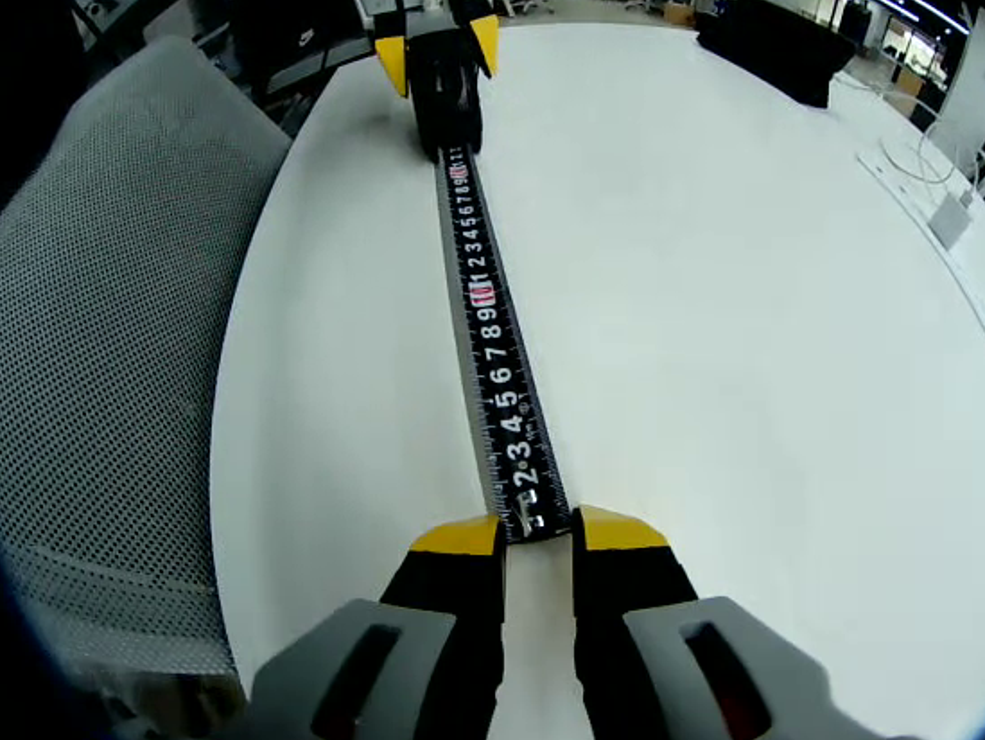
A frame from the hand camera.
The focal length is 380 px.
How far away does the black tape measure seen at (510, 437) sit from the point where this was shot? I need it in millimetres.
133 mm
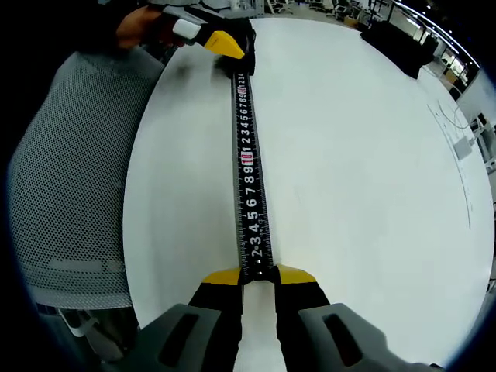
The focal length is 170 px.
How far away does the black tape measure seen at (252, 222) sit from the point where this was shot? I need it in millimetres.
126 mm
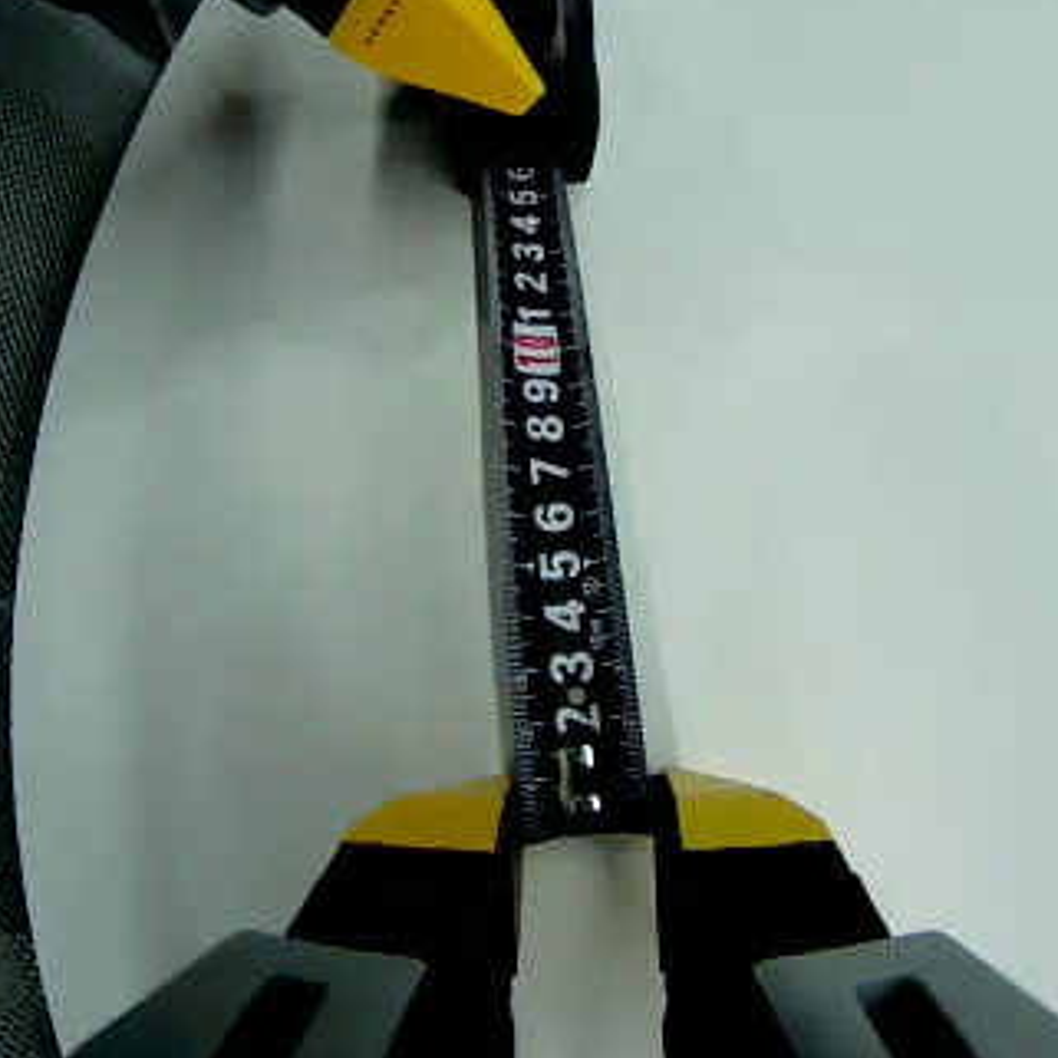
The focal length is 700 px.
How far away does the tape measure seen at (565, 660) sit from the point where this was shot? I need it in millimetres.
122 mm
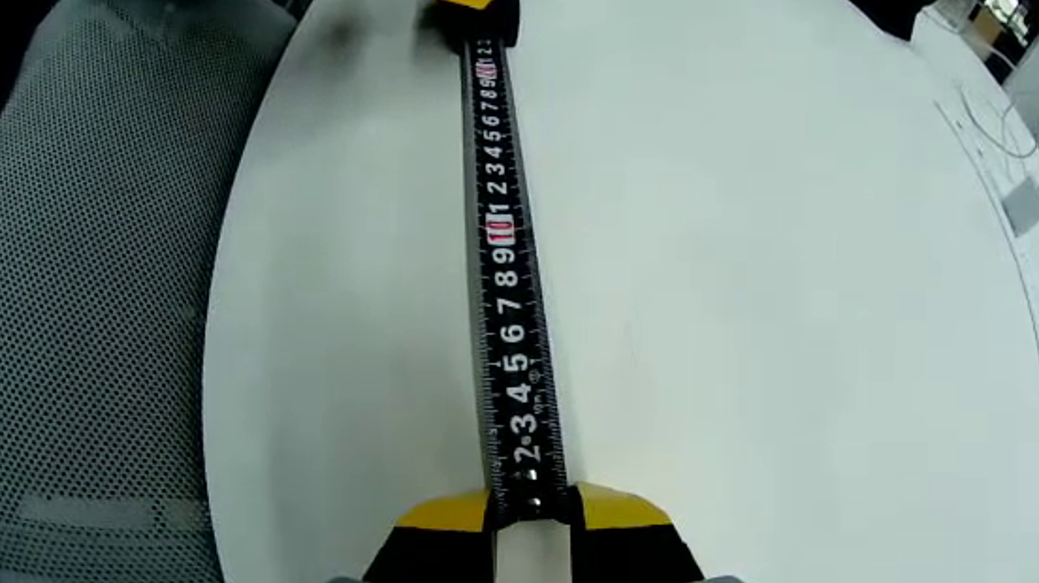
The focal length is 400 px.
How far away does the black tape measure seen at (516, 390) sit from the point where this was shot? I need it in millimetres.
126 mm
